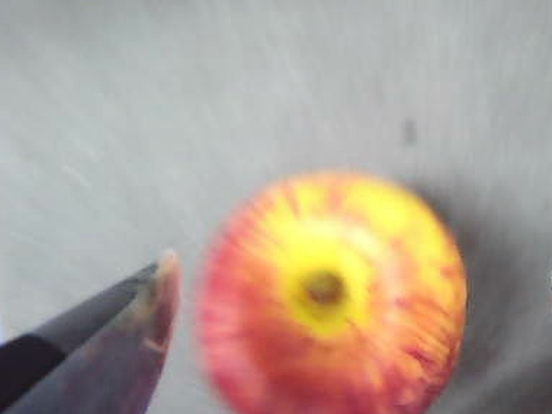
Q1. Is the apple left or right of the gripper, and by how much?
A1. Left by 0.9 cm.

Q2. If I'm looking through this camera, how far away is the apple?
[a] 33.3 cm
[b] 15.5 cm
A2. [b] 15.5 cm

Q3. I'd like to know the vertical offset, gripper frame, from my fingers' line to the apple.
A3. Down by 1.6 cm.

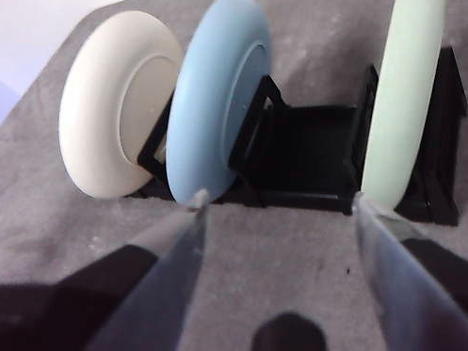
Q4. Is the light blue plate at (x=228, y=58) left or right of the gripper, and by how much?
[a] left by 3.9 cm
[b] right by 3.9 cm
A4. [a] left by 3.9 cm

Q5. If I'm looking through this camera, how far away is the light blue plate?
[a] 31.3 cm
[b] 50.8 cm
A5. [a] 31.3 cm

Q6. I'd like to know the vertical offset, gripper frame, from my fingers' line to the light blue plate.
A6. Up by 0.4 cm.

